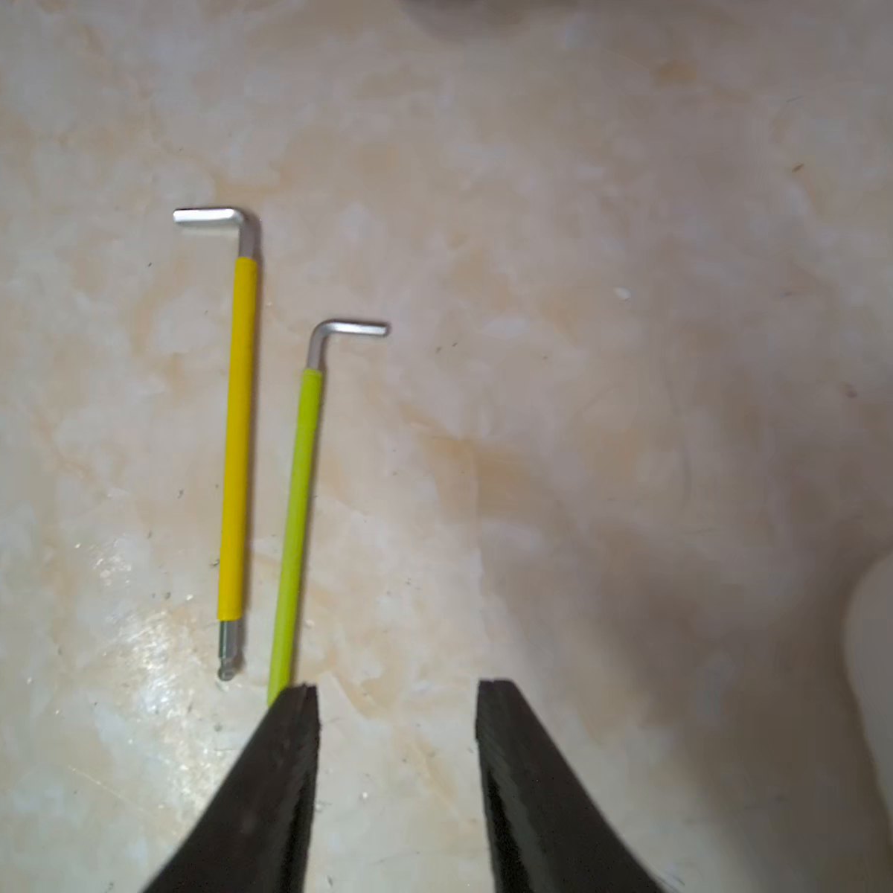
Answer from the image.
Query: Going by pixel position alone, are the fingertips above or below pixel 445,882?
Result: Above
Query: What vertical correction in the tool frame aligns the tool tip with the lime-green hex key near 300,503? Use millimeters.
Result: Down by 21 millimeters
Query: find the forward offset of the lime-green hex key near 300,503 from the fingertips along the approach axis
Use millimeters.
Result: 104 millimeters
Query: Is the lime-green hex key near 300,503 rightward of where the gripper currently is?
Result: Nope
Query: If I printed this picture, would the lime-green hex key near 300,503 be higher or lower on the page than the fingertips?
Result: Higher
